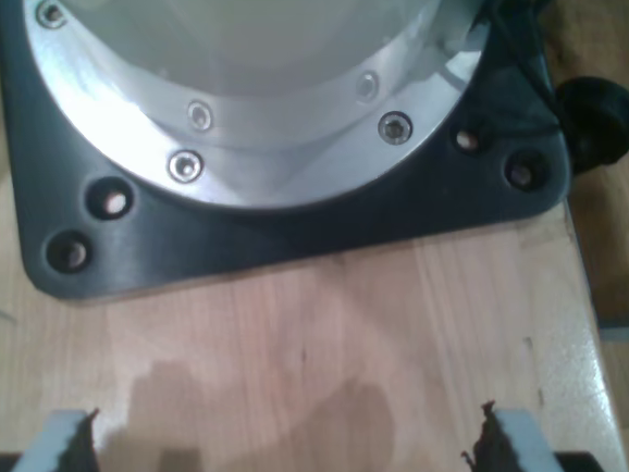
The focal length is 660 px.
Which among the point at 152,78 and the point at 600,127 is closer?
the point at 152,78

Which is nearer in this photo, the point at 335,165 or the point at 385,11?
the point at 385,11

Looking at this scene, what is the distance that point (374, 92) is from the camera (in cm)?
16.3

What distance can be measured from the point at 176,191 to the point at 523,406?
0.11 metres

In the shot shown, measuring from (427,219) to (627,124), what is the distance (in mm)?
57

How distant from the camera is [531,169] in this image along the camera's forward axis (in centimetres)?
18.2

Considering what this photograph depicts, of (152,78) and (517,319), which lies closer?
(152,78)

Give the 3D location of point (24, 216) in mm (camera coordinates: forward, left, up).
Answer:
(175, 76, 5)

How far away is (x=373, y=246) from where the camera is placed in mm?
177

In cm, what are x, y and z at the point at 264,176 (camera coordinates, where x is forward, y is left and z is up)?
(16.8, 1.3, 1.5)

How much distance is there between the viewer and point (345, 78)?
5.89 inches

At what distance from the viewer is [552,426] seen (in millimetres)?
174

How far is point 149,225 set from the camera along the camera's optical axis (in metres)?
0.18

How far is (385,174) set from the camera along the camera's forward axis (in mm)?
171

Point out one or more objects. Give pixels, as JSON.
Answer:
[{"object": "aluminium ring", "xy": [271, 184]}]

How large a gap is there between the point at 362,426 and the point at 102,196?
93mm

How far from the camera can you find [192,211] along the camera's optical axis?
0.579ft

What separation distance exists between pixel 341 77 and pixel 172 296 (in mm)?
74
